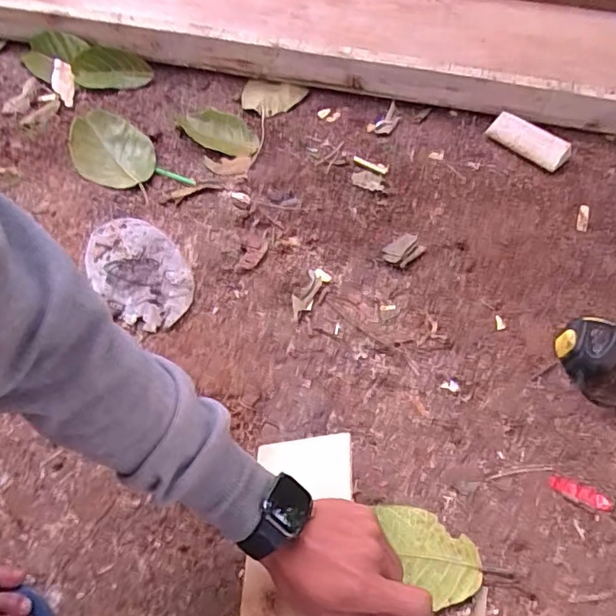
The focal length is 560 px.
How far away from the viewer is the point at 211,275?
0.733 m

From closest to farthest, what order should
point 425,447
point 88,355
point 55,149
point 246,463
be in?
point 88,355 → point 246,463 → point 425,447 → point 55,149

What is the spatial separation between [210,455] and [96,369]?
10.9 cm

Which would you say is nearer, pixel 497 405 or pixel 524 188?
pixel 497 405

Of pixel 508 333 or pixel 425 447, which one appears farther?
pixel 508 333

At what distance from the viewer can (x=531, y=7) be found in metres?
1.238

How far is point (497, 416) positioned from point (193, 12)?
113.7 centimetres

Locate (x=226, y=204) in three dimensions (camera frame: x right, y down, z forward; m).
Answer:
(-0.123, -0.156, 0.833)

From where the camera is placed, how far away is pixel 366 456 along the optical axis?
58.6cm

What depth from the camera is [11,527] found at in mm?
522

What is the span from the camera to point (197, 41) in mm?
1033

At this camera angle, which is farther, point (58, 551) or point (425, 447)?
point (425, 447)

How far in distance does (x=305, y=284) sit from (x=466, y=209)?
293mm

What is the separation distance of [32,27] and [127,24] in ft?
0.640

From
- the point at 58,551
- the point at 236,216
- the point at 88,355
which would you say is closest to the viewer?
the point at 88,355

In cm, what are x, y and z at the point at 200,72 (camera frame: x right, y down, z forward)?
(-20.9, -45.7, 107.5)

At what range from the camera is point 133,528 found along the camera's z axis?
1.723 feet

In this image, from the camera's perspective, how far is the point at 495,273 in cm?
74.0

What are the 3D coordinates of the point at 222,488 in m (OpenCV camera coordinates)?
(-0.064, 0.135, 0.414)

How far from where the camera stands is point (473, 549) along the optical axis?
52.7cm

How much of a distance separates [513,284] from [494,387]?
16.1cm

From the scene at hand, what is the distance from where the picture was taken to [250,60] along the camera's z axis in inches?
41.19

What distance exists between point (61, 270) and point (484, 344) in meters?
0.494
